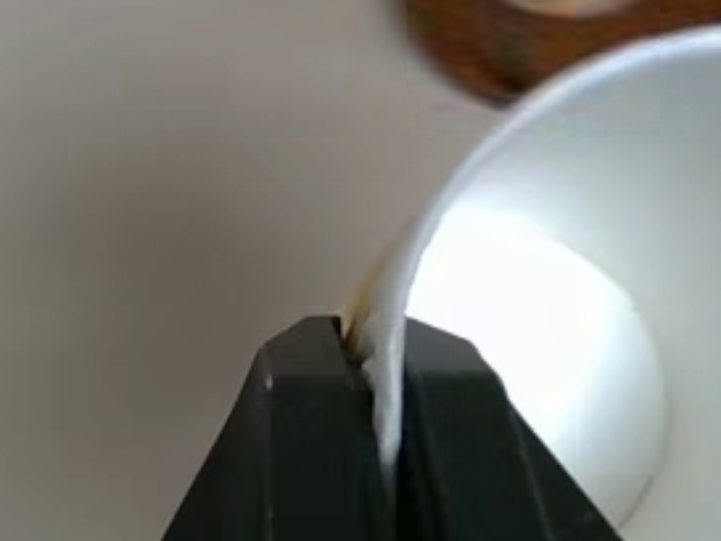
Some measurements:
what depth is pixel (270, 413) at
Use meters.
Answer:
Somewhere near 0.072 meters.
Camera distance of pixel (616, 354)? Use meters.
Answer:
Approximately 0.148 meters.
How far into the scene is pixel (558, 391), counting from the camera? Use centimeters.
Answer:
Depth: 14.9 centimeters.
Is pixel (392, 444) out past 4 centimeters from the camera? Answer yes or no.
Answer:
Yes.
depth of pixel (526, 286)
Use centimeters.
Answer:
About 14.4 centimeters from the camera.
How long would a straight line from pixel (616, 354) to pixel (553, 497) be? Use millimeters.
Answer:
About 82 millimeters, straight-line.
